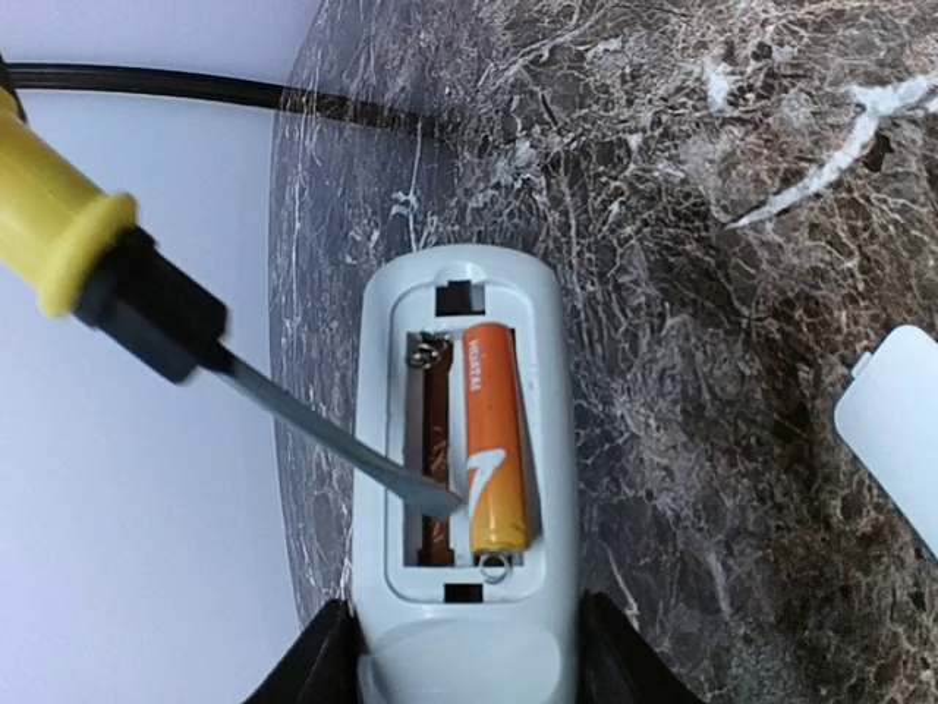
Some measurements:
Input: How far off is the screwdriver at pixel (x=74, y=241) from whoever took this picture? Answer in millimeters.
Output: roughly 43 millimeters
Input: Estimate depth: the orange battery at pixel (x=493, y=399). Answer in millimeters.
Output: roughly 89 millimeters
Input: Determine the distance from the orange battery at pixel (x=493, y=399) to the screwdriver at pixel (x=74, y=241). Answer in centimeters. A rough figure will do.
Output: roughly 7 centimeters
